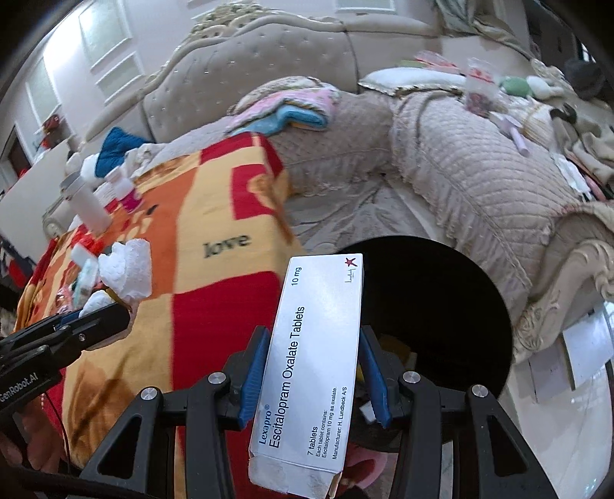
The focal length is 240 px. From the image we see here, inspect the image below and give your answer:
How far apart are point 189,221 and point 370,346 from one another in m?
0.285

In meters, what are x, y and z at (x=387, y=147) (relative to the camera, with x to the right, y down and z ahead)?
(0.361, -0.581, 0.945)

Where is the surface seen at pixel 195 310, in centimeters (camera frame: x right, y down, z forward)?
(-10.3, 3.5, 19.7)

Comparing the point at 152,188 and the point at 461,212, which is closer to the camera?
the point at 152,188

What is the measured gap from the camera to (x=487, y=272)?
1.709ft

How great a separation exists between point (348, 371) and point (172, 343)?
164 millimetres

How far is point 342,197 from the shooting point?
3.423ft

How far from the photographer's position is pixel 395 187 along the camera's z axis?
1.028m

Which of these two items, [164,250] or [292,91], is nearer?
[164,250]

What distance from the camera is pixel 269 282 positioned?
210 millimetres

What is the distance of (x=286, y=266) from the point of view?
24.7 centimetres

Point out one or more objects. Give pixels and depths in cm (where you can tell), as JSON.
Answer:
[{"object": "round black bin", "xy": [453, 299], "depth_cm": 22.1}, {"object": "white medicine box", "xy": [314, 357], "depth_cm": 9.6}, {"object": "white flask", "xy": [86, 203]}]

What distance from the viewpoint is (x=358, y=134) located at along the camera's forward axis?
900mm

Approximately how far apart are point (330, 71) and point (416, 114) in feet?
2.545

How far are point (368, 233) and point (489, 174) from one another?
51.4 cm

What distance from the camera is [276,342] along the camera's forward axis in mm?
107

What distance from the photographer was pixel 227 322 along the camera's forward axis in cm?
18.6

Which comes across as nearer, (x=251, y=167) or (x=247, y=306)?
(x=247, y=306)
